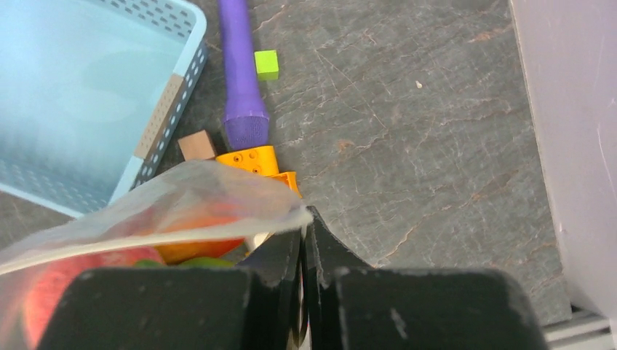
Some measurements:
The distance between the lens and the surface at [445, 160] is 0.391 m.
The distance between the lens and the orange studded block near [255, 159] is 0.324 m.
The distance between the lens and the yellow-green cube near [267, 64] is 0.344 m.
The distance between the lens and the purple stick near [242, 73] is 0.330 m.
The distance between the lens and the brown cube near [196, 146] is 0.325 m.
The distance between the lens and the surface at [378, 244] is 0.373 m.
